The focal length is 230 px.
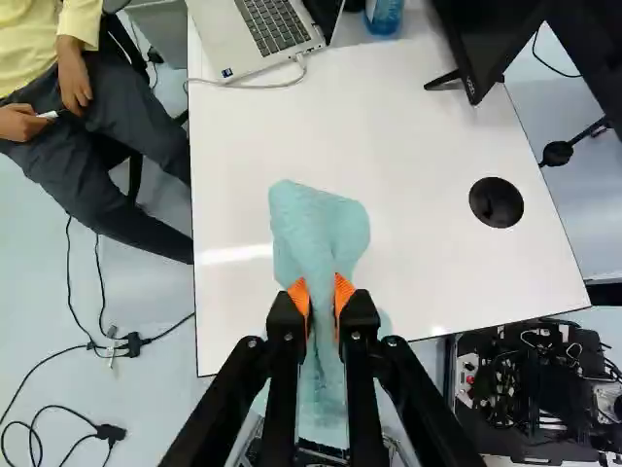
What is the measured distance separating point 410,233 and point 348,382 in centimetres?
31.0

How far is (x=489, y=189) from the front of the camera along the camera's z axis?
1.264 feet

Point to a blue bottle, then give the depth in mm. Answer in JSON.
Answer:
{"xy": [385, 13], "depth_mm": 428}

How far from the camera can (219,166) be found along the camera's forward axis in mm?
398

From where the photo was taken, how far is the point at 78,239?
47.19 inches

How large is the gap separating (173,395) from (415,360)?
1319mm

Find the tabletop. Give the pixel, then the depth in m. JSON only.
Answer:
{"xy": [417, 126], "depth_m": 0.417}

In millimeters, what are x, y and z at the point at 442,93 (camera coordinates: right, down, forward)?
(230, -279, 432)

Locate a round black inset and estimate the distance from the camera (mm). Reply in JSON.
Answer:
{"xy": [498, 202], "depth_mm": 379}

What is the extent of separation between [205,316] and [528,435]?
47.06 inches

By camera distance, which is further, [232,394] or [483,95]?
[483,95]

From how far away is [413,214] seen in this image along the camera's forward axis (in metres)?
0.379

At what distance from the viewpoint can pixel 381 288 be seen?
35.0 cm

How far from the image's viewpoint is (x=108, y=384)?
104.2cm

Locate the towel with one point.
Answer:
[317, 225]

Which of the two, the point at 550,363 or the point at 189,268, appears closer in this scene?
the point at 550,363

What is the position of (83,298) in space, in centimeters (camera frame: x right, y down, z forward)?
(-118.3, 27.9, 113.2)

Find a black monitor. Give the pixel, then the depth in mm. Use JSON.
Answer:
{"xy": [485, 33], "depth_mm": 327}

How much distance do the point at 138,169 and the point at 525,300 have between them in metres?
1.532

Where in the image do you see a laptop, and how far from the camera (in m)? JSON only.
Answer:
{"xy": [261, 27], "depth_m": 0.457}

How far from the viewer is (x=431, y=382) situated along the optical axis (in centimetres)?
10.1

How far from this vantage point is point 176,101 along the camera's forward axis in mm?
1390

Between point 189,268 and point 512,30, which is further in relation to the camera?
point 189,268
